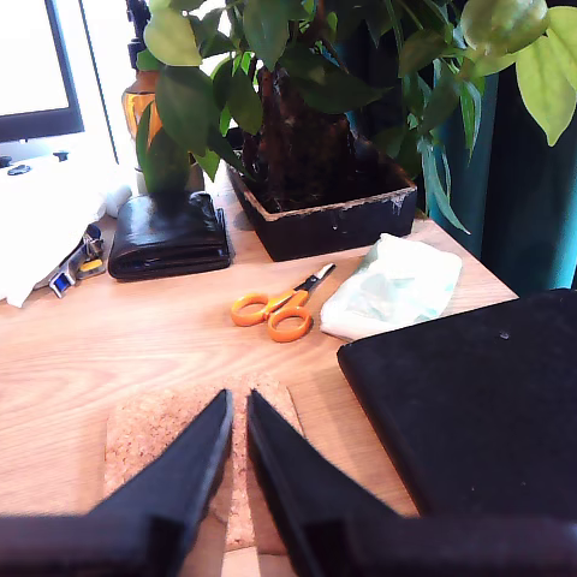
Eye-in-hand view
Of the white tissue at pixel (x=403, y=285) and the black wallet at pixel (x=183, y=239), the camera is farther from the black wallet.
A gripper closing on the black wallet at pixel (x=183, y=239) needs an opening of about 88 mm.
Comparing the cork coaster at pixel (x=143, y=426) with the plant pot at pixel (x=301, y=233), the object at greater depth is the plant pot.
